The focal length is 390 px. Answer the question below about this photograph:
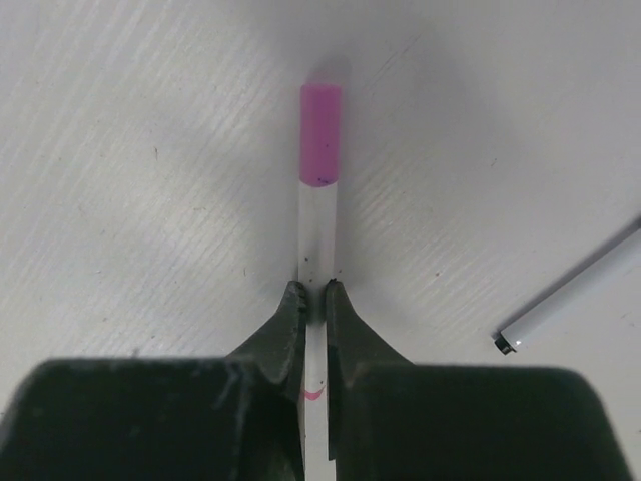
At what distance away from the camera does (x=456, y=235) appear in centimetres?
14.6

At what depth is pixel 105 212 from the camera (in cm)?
13.4

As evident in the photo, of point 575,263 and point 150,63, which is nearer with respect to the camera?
point 150,63

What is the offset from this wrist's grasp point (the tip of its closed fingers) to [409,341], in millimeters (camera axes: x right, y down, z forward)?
(38, 24, 15)

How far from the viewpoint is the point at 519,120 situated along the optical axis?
5.09 inches

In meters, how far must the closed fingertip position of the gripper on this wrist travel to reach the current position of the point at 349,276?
0.013

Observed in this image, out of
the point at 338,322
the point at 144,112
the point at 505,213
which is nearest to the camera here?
the point at 338,322

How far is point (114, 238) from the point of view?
0.139 m

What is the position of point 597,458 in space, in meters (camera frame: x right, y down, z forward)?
(0.021, 0.017, 0.030)

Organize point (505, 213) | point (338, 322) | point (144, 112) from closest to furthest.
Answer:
point (338, 322)
point (144, 112)
point (505, 213)

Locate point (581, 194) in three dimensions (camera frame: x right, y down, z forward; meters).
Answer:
(0.095, -0.018, 0.141)

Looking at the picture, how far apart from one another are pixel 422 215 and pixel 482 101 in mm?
42

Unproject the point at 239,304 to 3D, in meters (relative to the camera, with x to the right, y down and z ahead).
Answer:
(-0.032, 0.024, 0.152)

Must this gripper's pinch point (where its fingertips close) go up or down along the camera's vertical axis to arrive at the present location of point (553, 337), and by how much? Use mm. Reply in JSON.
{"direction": "down", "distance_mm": 23}

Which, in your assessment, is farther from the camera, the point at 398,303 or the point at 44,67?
the point at 398,303

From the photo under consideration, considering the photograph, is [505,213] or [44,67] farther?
[505,213]

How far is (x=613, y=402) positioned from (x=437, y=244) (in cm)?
13.1

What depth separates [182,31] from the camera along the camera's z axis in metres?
0.113

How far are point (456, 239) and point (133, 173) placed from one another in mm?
117

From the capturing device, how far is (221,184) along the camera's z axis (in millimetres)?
133

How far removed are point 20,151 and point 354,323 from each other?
0.119 m

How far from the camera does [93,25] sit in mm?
111

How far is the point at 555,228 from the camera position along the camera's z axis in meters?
0.146

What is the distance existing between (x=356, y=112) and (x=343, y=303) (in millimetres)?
61

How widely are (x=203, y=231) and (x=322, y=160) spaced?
50 mm

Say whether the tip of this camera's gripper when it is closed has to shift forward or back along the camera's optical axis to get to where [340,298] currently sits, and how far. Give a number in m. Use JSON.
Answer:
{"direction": "back", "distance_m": 0.027}

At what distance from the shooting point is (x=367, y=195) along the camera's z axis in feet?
0.450
